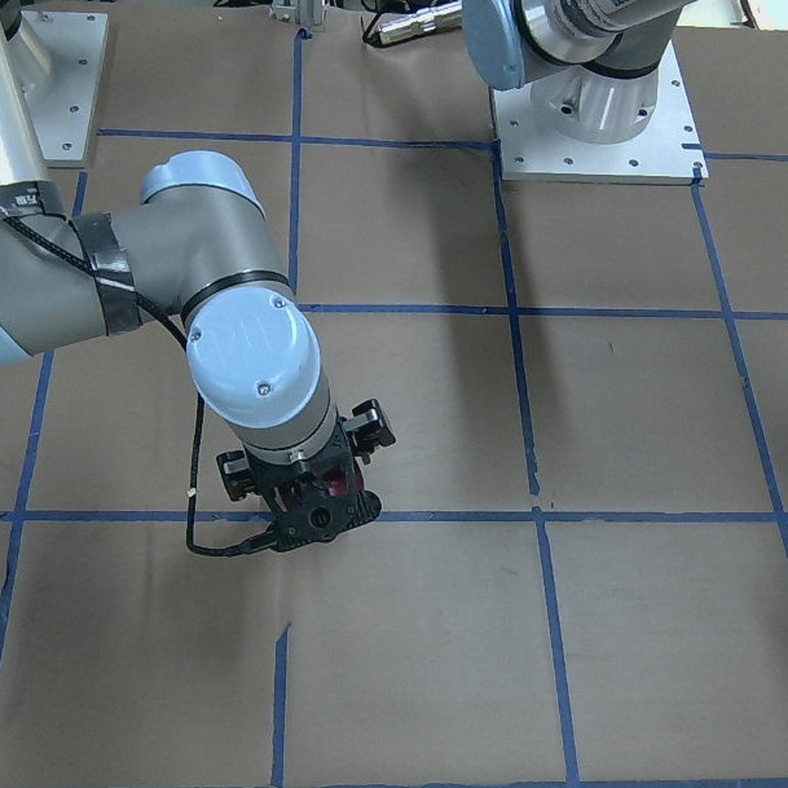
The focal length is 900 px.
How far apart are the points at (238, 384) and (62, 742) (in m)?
0.41
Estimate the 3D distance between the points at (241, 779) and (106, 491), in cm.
29.1
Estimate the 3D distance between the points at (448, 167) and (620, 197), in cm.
20.8
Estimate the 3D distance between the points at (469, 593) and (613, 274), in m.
0.41
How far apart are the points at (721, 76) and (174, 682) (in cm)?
99.6
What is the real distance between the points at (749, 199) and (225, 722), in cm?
83.8
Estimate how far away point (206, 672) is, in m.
0.78
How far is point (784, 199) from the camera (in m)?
1.09
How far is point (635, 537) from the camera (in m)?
0.86
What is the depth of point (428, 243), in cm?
102.5
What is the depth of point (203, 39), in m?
1.17
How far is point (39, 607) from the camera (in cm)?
80.0
